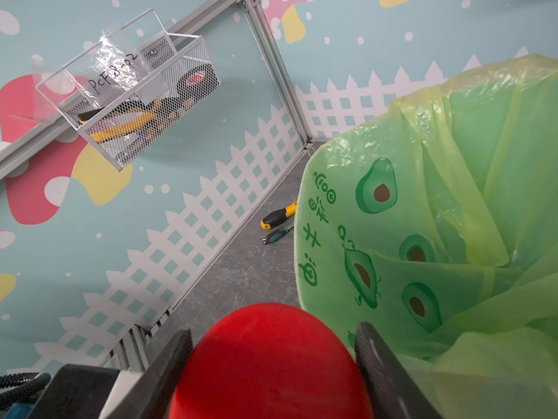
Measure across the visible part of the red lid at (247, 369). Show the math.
Physical size ≈ 5.9 cm
Opposite edges: (184, 369), (358, 369)
Size in the image = 358 - 184 = 174 px
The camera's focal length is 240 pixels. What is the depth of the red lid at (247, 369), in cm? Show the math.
Distance from the camera = focal length × physical size / size in the image = 240 × 5.9 / 174 = 8.1 cm
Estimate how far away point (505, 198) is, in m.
0.235
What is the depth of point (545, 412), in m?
0.094
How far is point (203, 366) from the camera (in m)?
0.082
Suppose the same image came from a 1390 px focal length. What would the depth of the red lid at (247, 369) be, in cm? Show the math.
Distance from the camera = focal length × physical size / size in the image = 1390 × 5.9 / 174 = 47.1 cm
